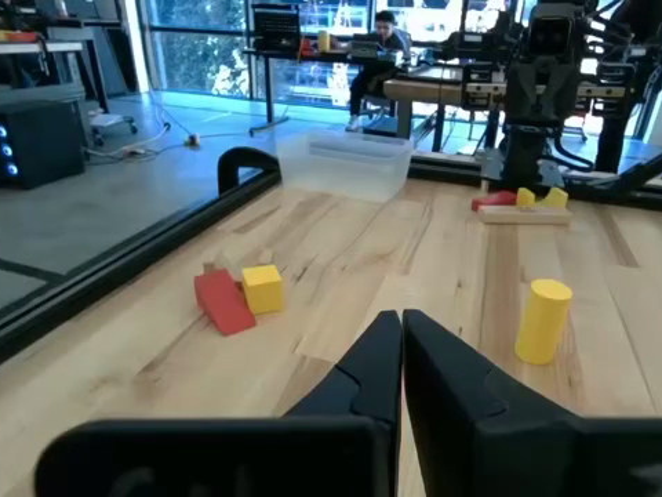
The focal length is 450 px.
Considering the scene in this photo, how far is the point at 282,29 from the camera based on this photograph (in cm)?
403.1

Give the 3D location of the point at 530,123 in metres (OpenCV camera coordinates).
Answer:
(0.297, -0.186, 0.647)

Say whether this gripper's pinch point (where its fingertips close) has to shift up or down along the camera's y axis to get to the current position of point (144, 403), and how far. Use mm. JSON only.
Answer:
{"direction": "down", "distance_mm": 81}

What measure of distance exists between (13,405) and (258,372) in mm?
155

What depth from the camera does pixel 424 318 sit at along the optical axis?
3.90 inches

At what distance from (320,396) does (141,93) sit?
5.90 m

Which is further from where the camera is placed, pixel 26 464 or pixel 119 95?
pixel 119 95

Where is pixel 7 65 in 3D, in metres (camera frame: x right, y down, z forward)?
(-2.162, -1.225, 3.123)

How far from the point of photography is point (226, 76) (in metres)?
4.95

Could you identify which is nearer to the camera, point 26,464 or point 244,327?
point 26,464

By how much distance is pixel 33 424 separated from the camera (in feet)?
0.92

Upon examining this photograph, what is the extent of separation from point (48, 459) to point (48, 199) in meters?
3.31

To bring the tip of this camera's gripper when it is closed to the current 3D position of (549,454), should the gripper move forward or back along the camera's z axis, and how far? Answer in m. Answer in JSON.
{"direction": "back", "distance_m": 0.071}

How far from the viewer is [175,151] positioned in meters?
3.81

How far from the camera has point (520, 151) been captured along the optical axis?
0.67 metres

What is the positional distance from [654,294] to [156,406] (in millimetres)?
458

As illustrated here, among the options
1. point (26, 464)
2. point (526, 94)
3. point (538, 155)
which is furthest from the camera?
point (538, 155)

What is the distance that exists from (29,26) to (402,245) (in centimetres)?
383.0

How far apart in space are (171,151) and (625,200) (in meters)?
3.70

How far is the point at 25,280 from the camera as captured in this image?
2023 mm

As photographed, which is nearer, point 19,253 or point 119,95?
point 19,253

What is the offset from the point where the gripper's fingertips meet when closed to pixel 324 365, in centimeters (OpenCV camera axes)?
(-2.1, 6.6, 22.4)

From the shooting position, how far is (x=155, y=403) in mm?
297

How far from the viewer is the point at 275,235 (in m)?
0.53

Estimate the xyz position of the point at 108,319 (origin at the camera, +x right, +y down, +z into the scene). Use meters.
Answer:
(-0.184, 0.059, 0.380)

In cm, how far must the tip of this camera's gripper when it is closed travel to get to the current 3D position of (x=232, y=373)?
24.2

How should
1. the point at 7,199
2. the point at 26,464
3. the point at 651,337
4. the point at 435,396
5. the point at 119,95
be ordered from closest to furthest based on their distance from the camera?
the point at 435,396 < the point at 26,464 < the point at 651,337 < the point at 7,199 < the point at 119,95
